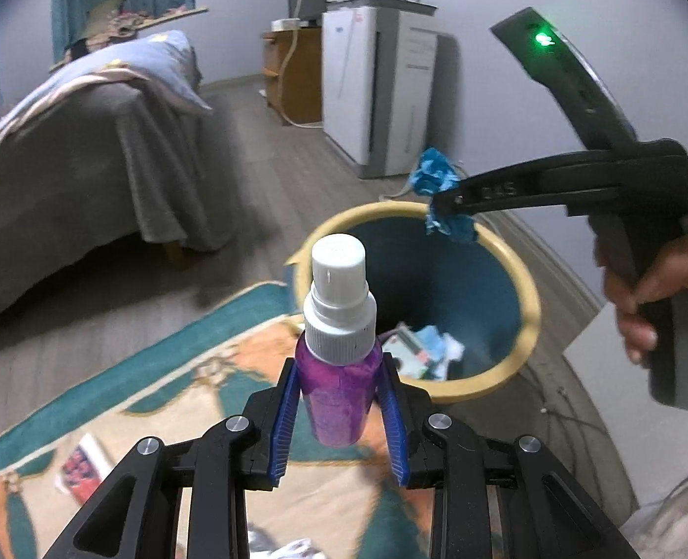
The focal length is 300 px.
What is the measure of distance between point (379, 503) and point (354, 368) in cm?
15.5

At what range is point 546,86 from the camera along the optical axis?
9.1cm

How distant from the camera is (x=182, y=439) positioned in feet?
0.675

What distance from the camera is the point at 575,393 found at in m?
0.459

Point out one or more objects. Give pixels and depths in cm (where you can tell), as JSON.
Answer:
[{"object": "red-and-white packet", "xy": [82, 468]}, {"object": "patterned rug", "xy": [192, 399], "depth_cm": 22.8}, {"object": "glove", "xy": [439, 187]}, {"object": "purple spray bottle", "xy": [339, 389], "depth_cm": 9.9}]

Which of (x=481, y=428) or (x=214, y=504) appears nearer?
(x=214, y=504)

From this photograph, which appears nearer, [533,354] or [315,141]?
[533,354]

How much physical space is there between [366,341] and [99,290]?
0.834m

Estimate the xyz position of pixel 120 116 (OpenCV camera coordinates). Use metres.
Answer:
(-0.388, -0.290, 0.365)

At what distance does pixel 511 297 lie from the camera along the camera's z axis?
1.033 feet

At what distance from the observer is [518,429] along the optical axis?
0.424 meters

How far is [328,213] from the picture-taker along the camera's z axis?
83.0 cm

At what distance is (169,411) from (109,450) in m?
0.082

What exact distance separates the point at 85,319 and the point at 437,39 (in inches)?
51.36

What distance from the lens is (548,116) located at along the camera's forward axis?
522 mm

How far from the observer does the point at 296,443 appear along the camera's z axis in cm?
21.0

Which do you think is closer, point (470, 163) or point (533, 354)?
point (533, 354)

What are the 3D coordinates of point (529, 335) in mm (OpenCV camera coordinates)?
(179, 53, 251)
